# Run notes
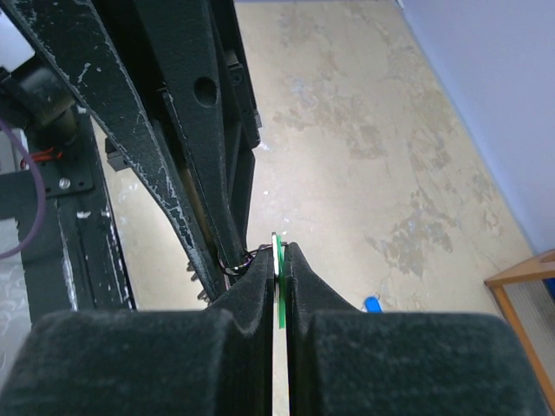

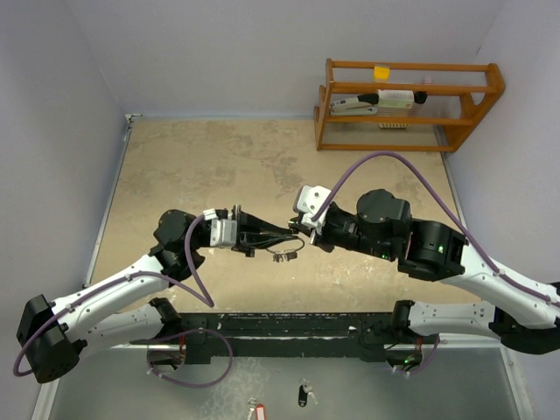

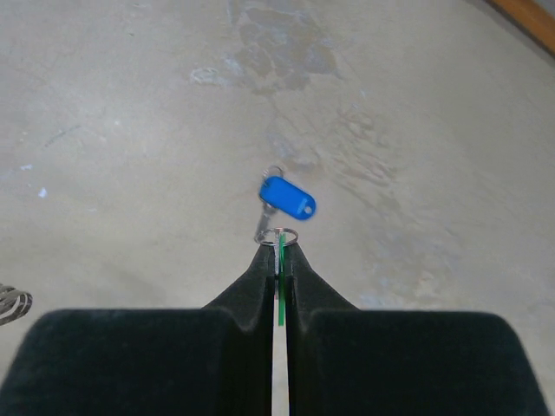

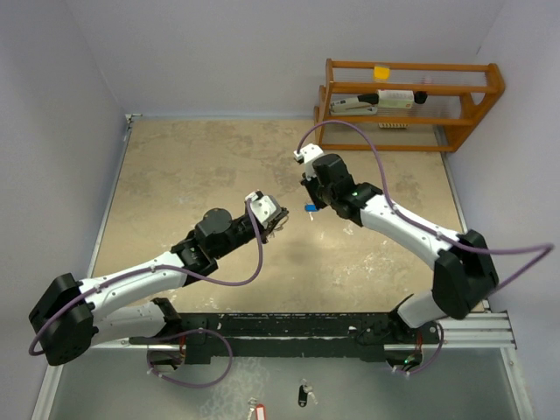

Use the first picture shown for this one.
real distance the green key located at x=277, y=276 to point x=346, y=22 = 786 millimeters
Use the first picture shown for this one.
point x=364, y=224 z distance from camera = 579 millimeters
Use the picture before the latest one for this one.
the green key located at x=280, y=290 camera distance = 96 millimeters
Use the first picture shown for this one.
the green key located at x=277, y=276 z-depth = 108 millimeters
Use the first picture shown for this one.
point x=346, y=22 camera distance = 744 millimeters
